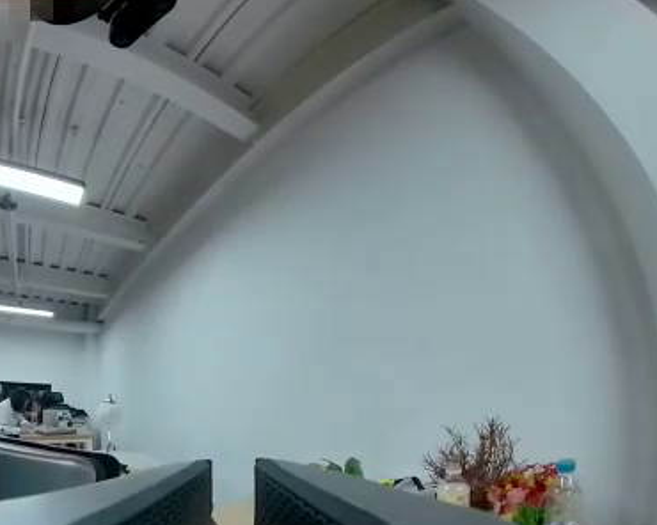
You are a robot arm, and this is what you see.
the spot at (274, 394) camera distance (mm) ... 1158
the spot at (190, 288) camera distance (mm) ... 1775
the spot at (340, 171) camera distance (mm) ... 1328
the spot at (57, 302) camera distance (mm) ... 2657
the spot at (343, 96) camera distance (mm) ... 1447
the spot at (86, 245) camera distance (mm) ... 2307
